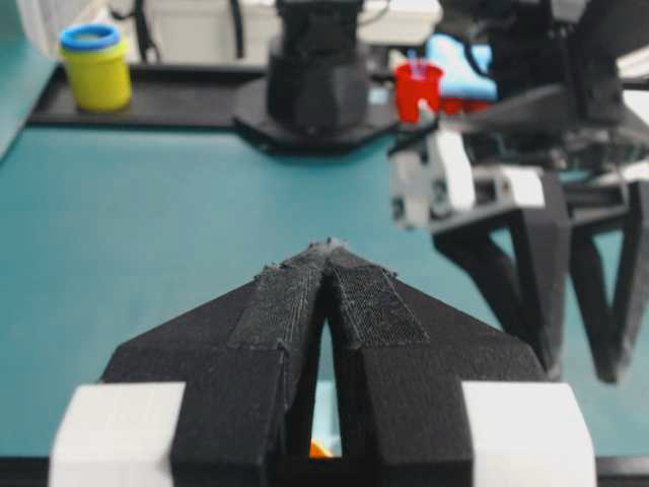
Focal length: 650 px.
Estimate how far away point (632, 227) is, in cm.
24.1
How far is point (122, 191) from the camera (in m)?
0.57
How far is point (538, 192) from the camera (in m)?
0.23
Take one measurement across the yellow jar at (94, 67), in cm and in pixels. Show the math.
Physical size ~ 10.0 cm
Edge pixels: (92, 23), (97, 112)
Size in pixels = sqrt((97 - 92)**2 + (112 - 23)**2) = 89 px
